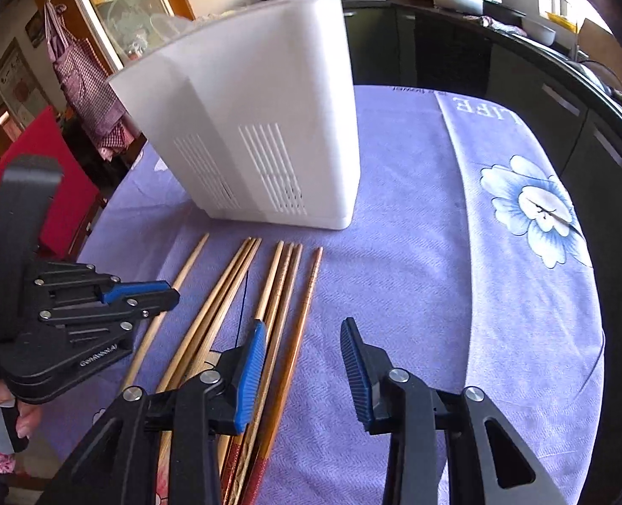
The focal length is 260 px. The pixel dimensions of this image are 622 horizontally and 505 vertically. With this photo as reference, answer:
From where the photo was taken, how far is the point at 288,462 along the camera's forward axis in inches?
4.53

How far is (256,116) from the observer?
0.382ft

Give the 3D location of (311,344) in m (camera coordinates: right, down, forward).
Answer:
(0.000, 0.057, 0.154)

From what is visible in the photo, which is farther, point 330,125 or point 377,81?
point 377,81

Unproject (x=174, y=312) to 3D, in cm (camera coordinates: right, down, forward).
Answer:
(-10.8, 4.7, 18.3)

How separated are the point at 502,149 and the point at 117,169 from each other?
98.15 inches

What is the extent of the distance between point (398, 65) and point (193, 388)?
1.786 meters

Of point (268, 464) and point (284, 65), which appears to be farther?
point (268, 464)

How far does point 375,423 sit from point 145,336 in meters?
0.189

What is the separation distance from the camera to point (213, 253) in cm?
20.6

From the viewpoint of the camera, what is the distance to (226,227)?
218 mm

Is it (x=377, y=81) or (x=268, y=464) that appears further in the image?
(x=377, y=81)

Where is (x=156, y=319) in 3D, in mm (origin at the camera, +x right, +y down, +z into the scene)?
(-124, 53, 179)

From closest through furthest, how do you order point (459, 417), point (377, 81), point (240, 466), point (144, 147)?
point (459, 417) → point (240, 466) → point (144, 147) → point (377, 81)

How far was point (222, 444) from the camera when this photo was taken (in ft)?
0.397

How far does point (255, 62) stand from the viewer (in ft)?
0.289

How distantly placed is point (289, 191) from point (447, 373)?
0.494 ft

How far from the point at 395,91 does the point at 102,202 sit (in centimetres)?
141.1

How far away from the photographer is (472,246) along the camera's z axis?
167 mm

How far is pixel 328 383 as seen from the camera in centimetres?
13.9

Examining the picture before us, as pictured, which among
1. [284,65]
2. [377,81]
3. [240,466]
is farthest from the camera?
[377,81]

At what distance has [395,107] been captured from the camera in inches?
11.08

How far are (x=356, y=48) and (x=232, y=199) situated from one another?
1.544 meters
